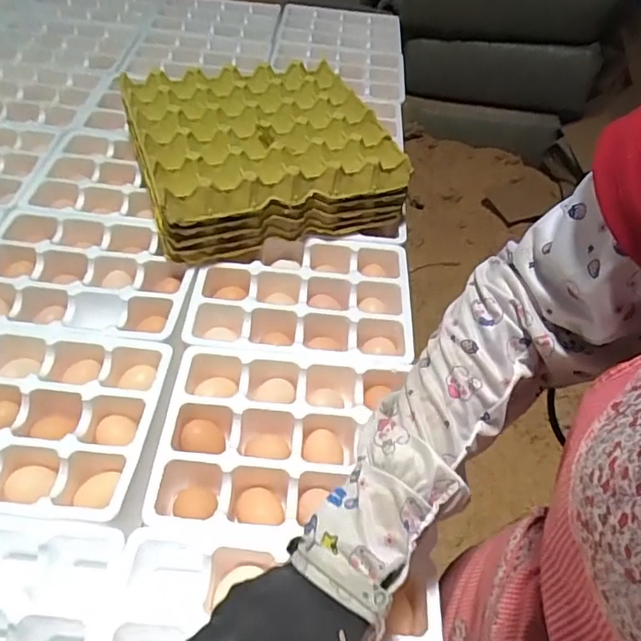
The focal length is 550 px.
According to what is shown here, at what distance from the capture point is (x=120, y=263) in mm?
639

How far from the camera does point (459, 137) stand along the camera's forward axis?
2.255 metres

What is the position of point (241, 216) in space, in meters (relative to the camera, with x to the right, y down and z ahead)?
(-0.087, -0.115, 0.605)

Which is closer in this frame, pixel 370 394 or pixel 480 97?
pixel 370 394

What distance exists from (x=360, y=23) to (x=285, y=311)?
2.838 feet

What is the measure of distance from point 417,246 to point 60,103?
1.291 m

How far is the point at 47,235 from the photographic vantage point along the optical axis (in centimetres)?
69.0

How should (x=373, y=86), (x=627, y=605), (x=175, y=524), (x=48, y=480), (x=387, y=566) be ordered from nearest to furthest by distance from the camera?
1. (x=627, y=605)
2. (x=387, y=566)
3. (x=175, y=524)
4. (x=48, y=480)
5. (x=373, y=86)

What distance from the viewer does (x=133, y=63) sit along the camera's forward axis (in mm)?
1051

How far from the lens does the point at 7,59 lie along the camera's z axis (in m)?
0.985

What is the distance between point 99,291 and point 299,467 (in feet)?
0.985

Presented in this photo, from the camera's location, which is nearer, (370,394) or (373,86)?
(370,394)

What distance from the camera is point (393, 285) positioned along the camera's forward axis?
2.106 feet

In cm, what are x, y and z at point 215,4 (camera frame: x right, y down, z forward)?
(-23.5, -70.6, 122.1)

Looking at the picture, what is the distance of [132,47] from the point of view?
1.077 meters

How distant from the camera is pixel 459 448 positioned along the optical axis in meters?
0.333

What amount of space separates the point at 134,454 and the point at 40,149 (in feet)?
1.829

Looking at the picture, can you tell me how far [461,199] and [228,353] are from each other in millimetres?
1688

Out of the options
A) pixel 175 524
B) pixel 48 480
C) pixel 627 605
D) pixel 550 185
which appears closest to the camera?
pixel 627 605

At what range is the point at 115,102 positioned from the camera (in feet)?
2.865

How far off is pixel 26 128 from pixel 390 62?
26.25 inches

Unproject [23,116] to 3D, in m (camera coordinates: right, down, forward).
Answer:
(-0.464, -0.318, 0.848)

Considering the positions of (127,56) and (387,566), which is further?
(127,56)
